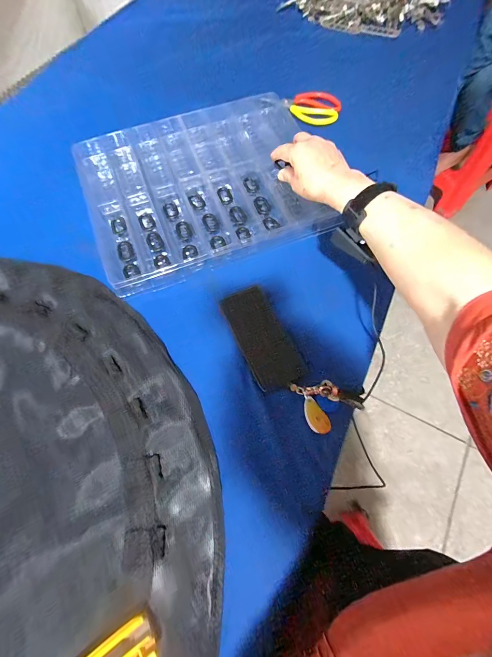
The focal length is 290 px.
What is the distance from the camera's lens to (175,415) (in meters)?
0.416

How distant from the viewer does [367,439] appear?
1.062m

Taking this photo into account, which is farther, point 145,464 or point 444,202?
point 444,202

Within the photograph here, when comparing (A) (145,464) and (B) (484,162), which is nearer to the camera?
(A) (145,464)

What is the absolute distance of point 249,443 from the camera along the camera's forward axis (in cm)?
40.6

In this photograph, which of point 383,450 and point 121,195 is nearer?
point 121,195

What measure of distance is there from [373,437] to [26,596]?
102.6cm

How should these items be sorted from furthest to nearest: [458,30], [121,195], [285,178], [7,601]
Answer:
[458,30], [121,195], [285,178], [7,601]

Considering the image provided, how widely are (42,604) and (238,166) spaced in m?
0.708

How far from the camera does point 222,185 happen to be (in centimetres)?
55.5

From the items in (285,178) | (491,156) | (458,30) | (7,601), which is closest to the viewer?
(7,601)

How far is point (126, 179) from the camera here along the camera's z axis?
0.563 metres

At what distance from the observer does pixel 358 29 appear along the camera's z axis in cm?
84.8

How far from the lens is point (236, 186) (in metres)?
0.554

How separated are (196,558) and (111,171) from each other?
653 millimetres

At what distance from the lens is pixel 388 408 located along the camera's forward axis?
1105 mm

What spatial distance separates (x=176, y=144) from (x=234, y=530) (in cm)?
67.7

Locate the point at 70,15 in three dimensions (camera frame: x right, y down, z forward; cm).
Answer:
(-102.2, -182.6, 169.9)

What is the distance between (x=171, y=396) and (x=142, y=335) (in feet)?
0.365

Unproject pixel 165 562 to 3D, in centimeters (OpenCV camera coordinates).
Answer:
(-9.5, 27.6, 34.4)

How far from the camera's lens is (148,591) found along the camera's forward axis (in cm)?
33.5

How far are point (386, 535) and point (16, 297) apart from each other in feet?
4.059

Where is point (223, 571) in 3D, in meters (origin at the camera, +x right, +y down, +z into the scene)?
(-0.027, 0.285, 0.342)
